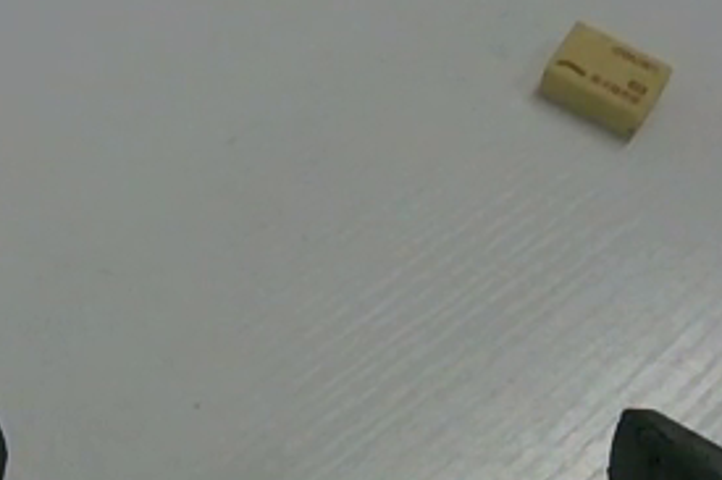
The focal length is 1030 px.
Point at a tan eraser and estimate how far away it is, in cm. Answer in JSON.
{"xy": [599, 80], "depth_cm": 29.5}
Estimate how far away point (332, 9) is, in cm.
31.8
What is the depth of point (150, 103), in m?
0.303
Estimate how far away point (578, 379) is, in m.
0.270
